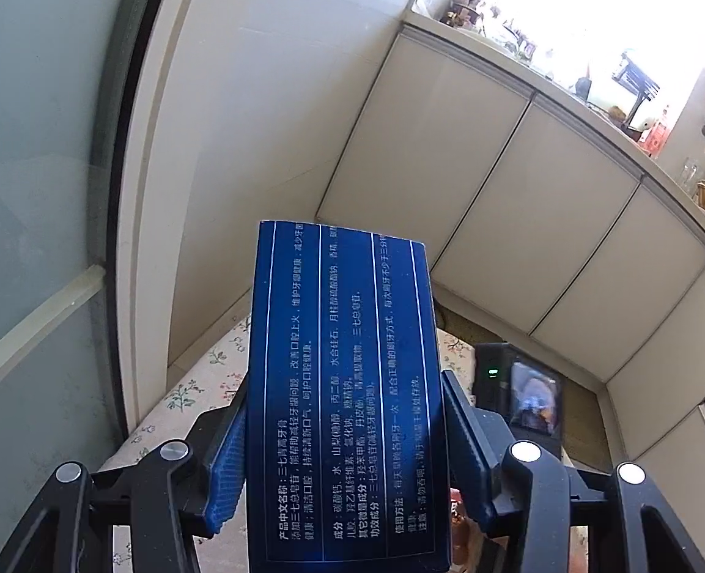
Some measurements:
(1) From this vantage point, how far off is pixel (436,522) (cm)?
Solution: About 8.9cm
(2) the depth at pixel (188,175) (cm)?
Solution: About 24.7cm
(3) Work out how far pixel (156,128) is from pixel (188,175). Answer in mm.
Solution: About 62mm
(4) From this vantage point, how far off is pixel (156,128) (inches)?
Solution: About 7.3in
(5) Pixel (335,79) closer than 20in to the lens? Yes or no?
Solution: No
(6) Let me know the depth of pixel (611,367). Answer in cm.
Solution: About 109.6cm
